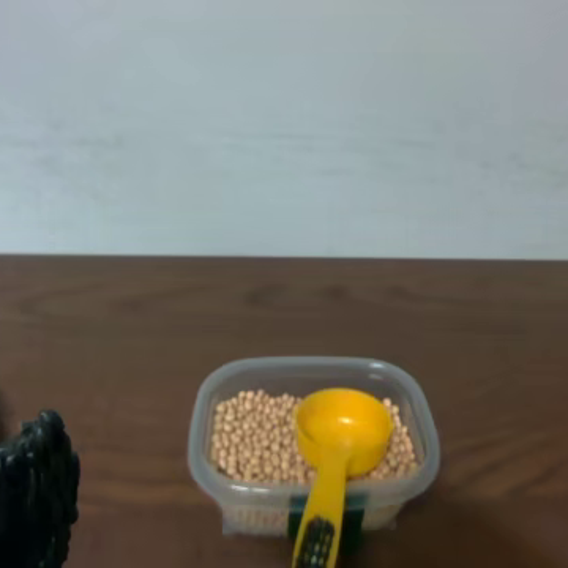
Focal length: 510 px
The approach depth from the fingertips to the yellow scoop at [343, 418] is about 210 mm.
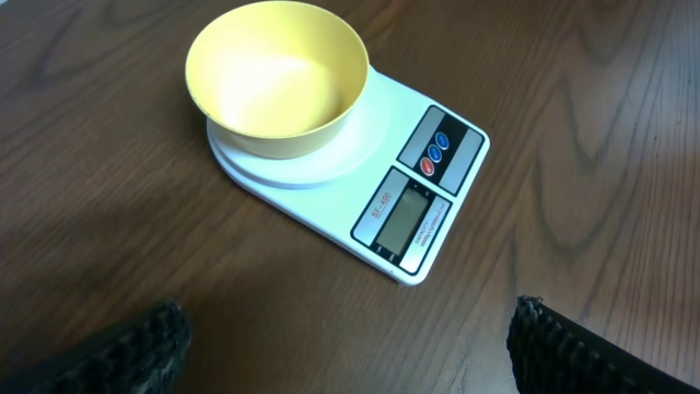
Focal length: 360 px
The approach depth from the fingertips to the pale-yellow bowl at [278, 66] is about 228 mm.
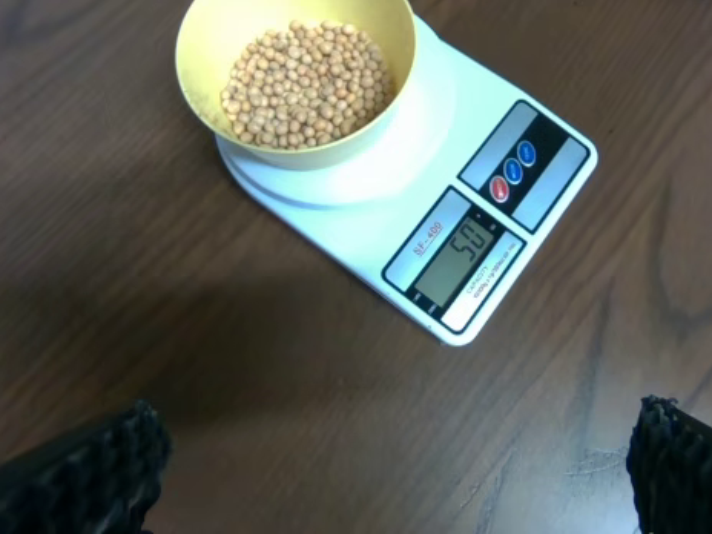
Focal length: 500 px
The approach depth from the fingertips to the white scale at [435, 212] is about 194 mm.
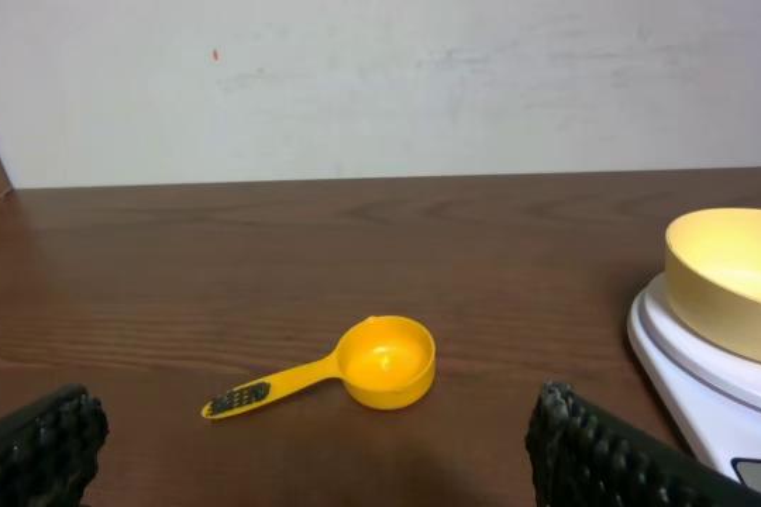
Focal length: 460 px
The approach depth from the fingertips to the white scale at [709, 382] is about 127 mm.
